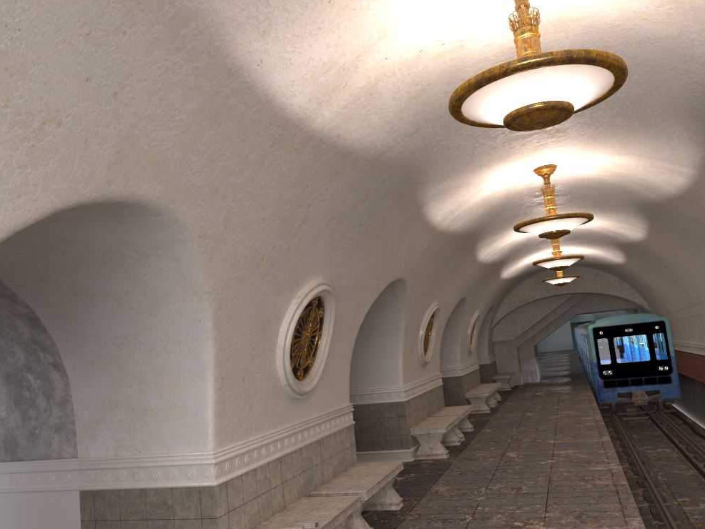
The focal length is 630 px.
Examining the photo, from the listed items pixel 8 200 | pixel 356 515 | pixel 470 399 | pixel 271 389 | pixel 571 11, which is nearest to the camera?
pixel 8 200

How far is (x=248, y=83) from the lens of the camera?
145 inches

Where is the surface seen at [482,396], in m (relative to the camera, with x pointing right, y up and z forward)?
(3.29, -3.33, 15.98)

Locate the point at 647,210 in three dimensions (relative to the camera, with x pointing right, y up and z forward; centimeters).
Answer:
(475, 87, 1021)

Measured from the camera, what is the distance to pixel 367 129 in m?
5.12

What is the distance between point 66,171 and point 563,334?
58.6m

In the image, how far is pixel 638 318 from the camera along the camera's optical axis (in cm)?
1794

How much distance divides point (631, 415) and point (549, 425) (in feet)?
31.7

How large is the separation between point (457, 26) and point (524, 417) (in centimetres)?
1181

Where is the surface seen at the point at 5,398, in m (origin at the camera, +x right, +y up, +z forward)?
(-3.04, -1.17, 5.54)

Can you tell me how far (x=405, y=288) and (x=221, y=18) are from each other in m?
7.00

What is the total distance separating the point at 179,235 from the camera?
13.7 ft

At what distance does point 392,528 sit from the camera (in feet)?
21.8

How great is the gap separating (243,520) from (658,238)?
9794mm

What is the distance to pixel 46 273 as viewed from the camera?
4694 mm

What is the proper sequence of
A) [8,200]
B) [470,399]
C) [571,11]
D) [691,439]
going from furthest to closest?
[470,399]
[691,439]
[571,11]
[8,200]

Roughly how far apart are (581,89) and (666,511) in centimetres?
772

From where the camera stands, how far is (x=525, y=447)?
1055 cm

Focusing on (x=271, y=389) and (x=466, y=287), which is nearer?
(x=271, y=389)

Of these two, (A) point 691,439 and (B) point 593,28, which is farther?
(A) point 691,439

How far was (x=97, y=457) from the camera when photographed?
205 inches

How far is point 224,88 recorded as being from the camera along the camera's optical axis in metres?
3.58

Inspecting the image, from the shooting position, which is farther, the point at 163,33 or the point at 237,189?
the point at 237,189
